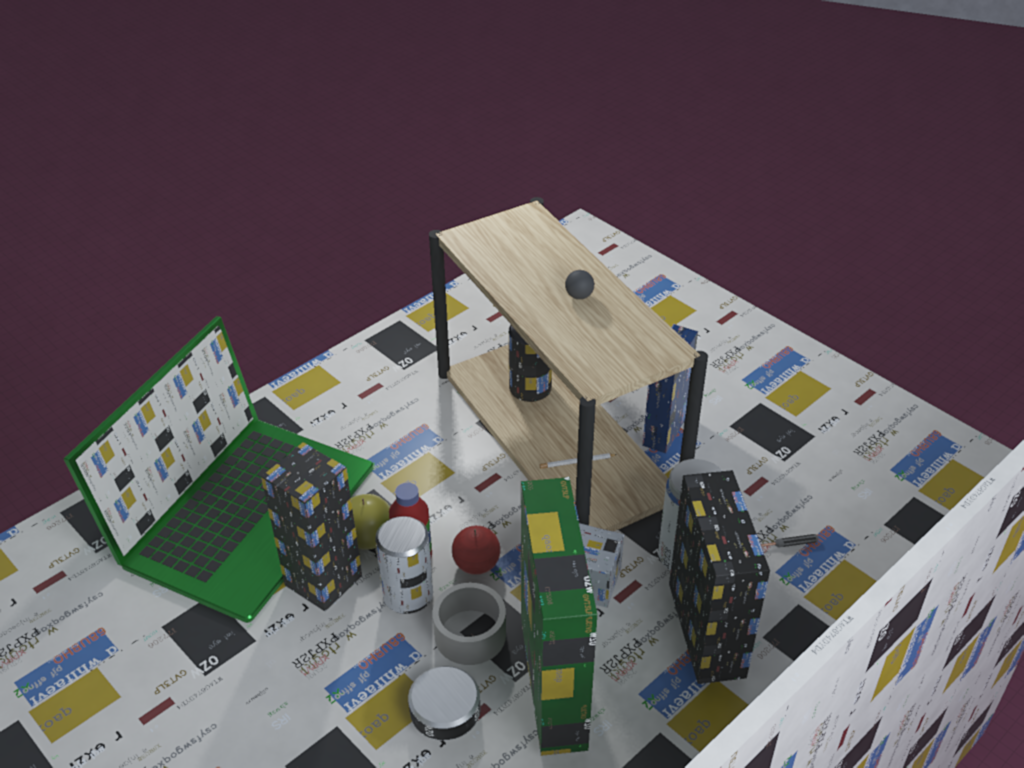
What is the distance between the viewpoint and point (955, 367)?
2.824 metres

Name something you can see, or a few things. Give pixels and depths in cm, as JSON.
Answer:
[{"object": "can", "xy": [404, 564], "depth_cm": 145.8}, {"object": "box", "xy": [313, 525], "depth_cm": 142.7}]

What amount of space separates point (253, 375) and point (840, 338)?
143.2cm

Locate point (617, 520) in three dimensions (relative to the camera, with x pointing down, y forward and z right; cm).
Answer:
(18.8, 162.6, 14.5)

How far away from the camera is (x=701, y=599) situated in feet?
4.545

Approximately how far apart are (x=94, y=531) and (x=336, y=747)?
19.74 inches

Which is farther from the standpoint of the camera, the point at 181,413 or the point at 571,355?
the point at 181,413

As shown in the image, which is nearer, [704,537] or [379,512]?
[704,537]

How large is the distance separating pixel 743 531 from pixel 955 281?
198.6 centimetres

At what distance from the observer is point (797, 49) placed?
4052 mm

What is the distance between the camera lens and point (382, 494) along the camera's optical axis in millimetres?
1685

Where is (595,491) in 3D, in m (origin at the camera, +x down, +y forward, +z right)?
(0.152, 1.667, 0.118)

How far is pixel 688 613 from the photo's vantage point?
1.461 metres

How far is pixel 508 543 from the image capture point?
1.616 m

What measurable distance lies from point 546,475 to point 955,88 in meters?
2.784

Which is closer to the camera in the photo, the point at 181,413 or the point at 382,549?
the point at 382,549

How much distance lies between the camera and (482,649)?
1454mm

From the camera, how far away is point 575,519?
4.267ft
